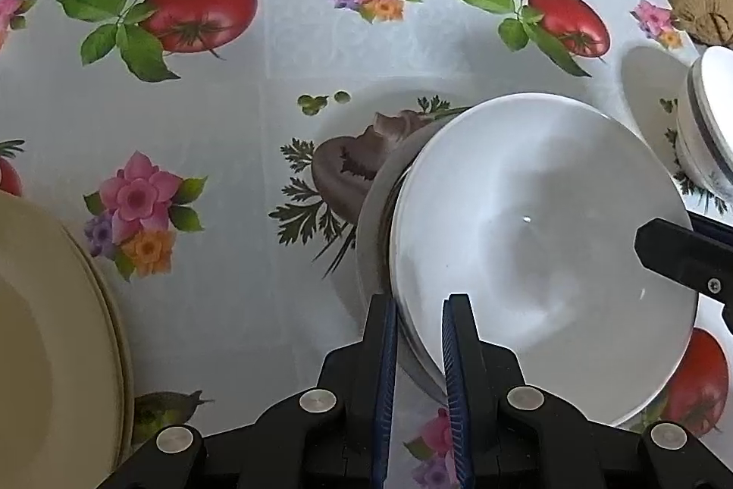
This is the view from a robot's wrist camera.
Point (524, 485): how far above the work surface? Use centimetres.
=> 12.1cm.
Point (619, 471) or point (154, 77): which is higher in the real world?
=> Point (619, 471).
